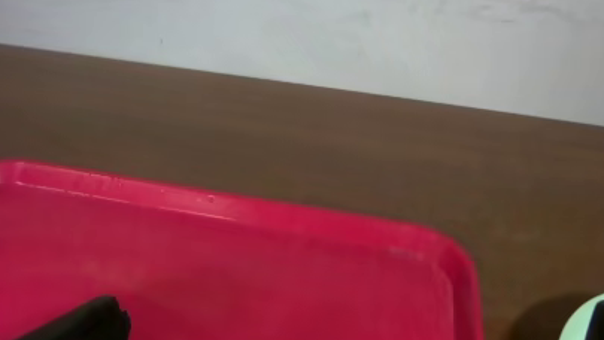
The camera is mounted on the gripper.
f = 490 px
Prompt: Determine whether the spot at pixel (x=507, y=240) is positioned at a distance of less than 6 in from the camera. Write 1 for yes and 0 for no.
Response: 0

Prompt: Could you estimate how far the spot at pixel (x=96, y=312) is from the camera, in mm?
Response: 91 mm

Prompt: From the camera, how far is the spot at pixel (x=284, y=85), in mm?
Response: 631 mm

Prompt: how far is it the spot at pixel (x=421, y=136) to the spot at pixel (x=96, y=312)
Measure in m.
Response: 0.474 m

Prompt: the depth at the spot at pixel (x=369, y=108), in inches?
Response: 23.0 in

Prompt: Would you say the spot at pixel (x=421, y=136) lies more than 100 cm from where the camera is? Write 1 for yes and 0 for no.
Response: 0

